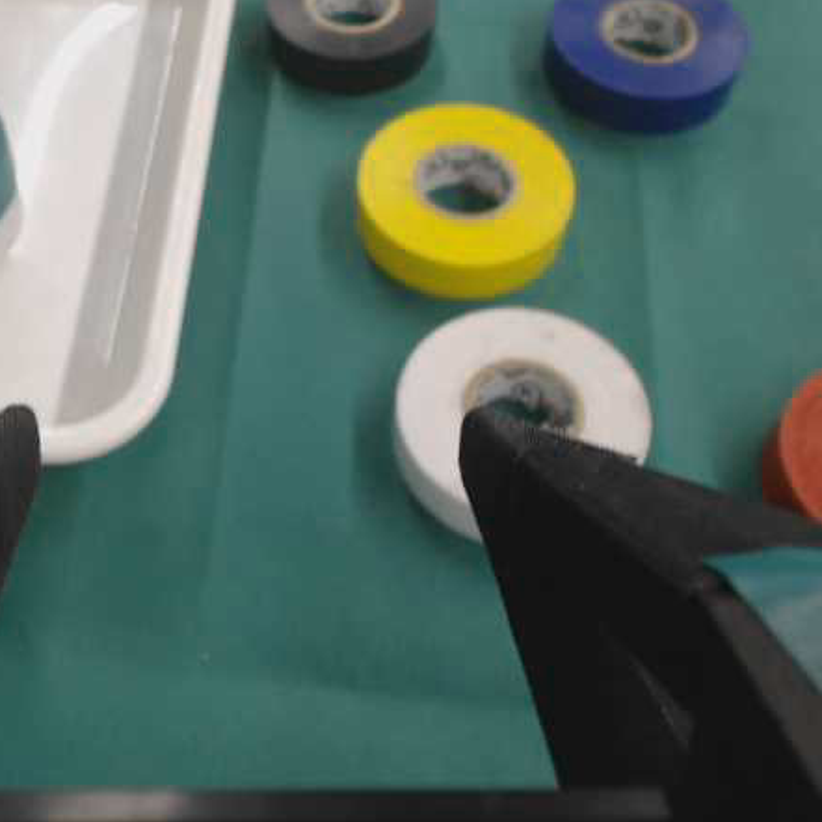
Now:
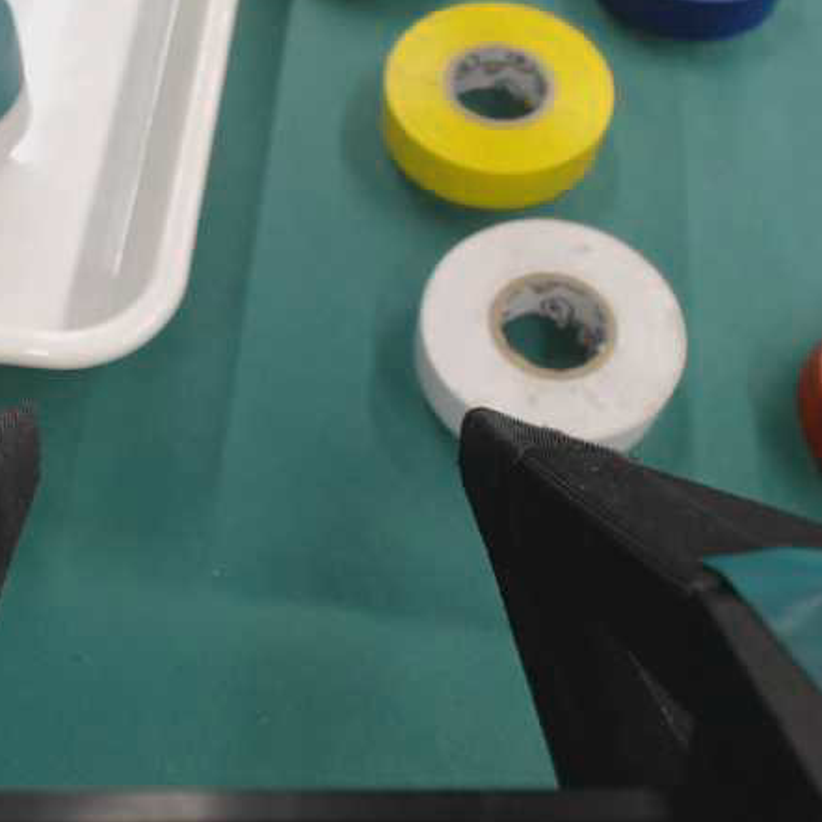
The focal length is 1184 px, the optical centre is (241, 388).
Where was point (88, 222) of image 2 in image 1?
[78, 321]
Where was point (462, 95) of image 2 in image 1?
[431, 193]
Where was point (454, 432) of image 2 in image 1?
[433, 511]
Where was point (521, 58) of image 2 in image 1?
[486, 156]
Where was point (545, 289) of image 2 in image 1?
[516, 374]
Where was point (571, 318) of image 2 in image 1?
[541, 402]
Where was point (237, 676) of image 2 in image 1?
[228, 757]
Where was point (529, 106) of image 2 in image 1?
[495, 201]
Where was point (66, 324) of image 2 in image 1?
[60, 419]
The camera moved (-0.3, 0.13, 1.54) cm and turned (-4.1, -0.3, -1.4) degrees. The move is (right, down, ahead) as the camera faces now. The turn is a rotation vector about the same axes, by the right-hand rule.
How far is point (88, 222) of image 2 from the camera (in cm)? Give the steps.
Same point in image 1: (78, 321)
Lens distortion: small
Corrected for the turn = (78, 321) rotated by (4.1, 0.3, 1.4) degrees = (86, 232)
Disparity in y = 232 − 222 = 10 px
Pixels from centre = 232 − 388 = -156 px
Depth = (focal length × move down − pixels from centre × move ahead) ÷ disparity = (1184 × 0.13 − (-156) × 1.54) ÷ 10 = (153.92 − (-240.24)) ÷ 10 = 394.16 ÷ 10 = 39.4 cm
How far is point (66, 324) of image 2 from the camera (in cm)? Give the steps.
Same point in image 1: (60, 419)
Lens distortion: small
Corrected for the turn = (60, 419) rotated by (4.1, 0.3, 1.4) degrees = (67, 330)
Disparity in y = 330 − 324 = 6 px, too small to triangulate
Depth ≈ 37.0 cm
